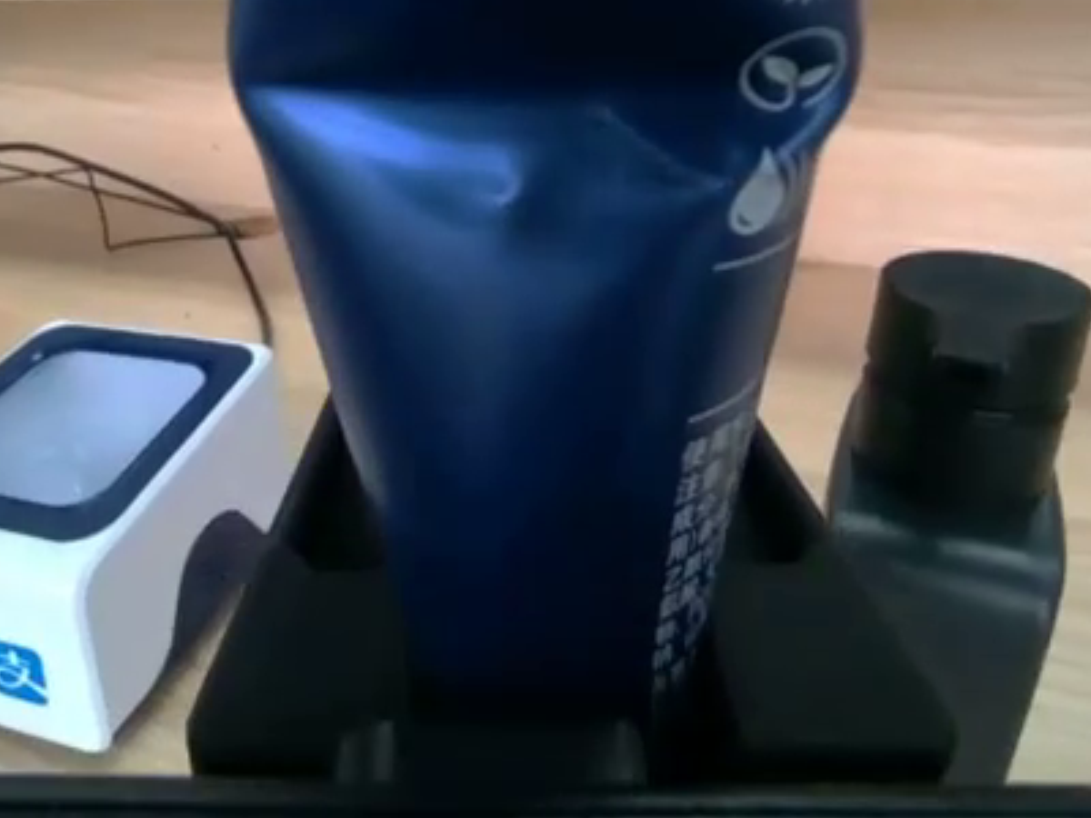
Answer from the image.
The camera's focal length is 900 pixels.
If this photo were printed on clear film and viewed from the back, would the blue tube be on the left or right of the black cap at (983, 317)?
right
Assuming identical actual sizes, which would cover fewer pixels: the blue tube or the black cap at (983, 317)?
the black cap
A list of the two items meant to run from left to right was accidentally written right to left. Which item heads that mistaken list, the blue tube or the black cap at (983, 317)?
the black cap
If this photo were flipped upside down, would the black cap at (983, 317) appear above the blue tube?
yes
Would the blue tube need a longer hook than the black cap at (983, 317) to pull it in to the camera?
no
